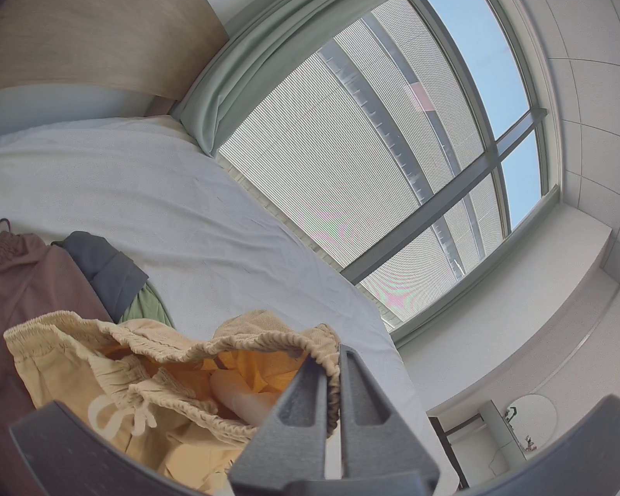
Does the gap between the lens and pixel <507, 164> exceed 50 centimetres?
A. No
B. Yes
B. Yes
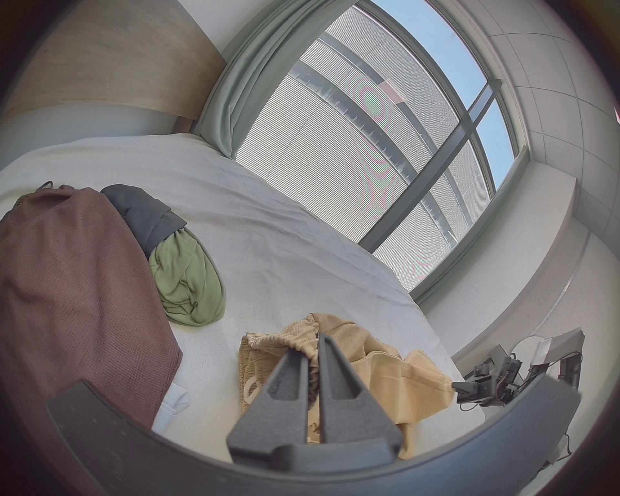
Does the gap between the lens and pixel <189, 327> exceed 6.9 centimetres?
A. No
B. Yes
B. Yes
